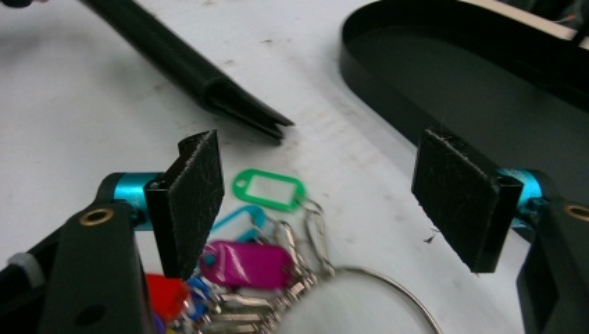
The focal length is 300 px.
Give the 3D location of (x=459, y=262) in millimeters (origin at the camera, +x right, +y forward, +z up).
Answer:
(87, 157, -50)

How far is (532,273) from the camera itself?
6.8cm

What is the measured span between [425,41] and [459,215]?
26.8cm

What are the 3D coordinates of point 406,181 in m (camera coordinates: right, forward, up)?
(0.071, 0.191, -0.010)

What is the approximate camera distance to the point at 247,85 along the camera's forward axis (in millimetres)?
260

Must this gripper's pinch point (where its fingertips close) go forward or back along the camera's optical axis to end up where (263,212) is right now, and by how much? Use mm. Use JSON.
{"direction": "forward", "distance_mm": 59}

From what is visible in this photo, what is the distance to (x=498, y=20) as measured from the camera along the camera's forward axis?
10.55 inches

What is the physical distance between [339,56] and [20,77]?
0.293 meters

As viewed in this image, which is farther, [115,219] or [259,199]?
[259,199]

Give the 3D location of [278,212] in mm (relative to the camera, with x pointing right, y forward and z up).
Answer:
(-9, 179, -27)

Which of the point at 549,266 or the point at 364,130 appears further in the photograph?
the point at 364,130

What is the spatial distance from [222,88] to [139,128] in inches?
3.48

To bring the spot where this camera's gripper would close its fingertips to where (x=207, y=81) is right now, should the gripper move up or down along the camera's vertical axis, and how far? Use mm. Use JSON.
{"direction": "up", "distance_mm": 56}

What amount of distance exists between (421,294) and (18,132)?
0.299m

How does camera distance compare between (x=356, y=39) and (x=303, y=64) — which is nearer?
(x=303, y=64)

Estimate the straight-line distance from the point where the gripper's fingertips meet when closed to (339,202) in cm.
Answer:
7.5

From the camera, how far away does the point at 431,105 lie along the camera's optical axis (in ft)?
0.779

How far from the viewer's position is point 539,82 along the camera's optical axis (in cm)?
24.9

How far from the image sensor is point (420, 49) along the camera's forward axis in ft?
0.949

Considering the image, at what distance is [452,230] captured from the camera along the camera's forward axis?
8.8cm

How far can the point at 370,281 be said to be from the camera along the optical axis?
15.2cm

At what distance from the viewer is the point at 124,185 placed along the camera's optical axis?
0.081 metres

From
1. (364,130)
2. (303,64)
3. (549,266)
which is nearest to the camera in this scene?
(549,266)

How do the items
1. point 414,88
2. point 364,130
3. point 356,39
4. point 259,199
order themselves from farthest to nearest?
point 356,39 → point 414,88 → point 364,130 → point 259,199

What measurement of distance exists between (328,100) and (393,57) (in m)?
0.089

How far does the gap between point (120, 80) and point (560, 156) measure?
35.0cm

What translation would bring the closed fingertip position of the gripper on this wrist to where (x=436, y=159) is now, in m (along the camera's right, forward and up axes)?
(0.036, -0.018, 0.009)
